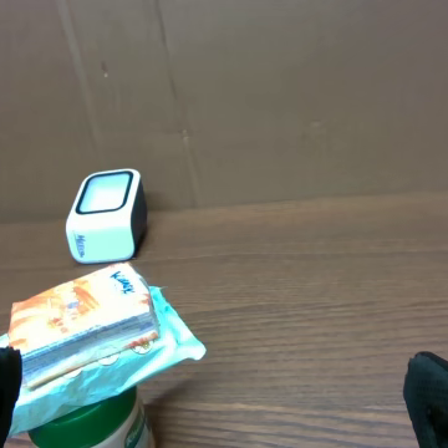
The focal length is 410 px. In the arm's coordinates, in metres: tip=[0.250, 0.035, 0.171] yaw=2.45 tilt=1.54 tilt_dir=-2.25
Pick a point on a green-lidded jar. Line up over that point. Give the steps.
Green-lidded jar: at (106, 424)
Going straight down, the gripper lands: below the image
Gap right in the image ≈ -0.077 m
Gap up in the image ≈ 0.076 m
Image right, in the arm's axes = (cos(yaw), sin(yaw)) = (cos(2.45), sin(2.45)) = (-0.770, 0.638)
Image up, in the arm's axes = (-sin(yaw), cos(yaw)) = (-0.638, -0.770)
Move = gap right × image right + gap up × image up = -0.077 × (-0.770, 0.638) + 0.076 × (-0.638, -0.770) = (0.011, -0.108) m
Goal = tip + move = (0.250, 0.035) + (0.011, -0.108) = (0.261, -0.073) m
Length of the move = √(0.011² + (-0.108)²) = 0.109 m
Lined up to begin with (within 0.02 m)? 0.109 ≥ 0.02, so no
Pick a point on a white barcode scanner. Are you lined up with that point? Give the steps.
White barcode scanner: at (106, 223)
Going straight down, the gripper lands: below the image
Gap right in the image ≈ -0.162 m
Gap up in the image ≈ 0.382 m
Image right, in the arm's axes = (cos(yaw), sin(yaw)) = (cos(2.45), sin(2.45)) = (-0.770, 0.638)
Image up, in the arm's axes = (-sin(yaw), cos(yaw)) = (-0.638, -0.770)
Move = gap right × image right + gap up × image up = -0.162 × (-0.770, 0.638) + 0.382 × (-0.638, -0.770) = (-0.119, -0.397) m
Goal = tip + move = (0.250, 0.035) + (-0.119, -0.397) = (0.131, -0.362) m
Length of the move = √((-0.119)² + (-0.397)²) = 0.414 m
Lined up (within 0.02 m)? 0.414 ≥ 0.02, so no
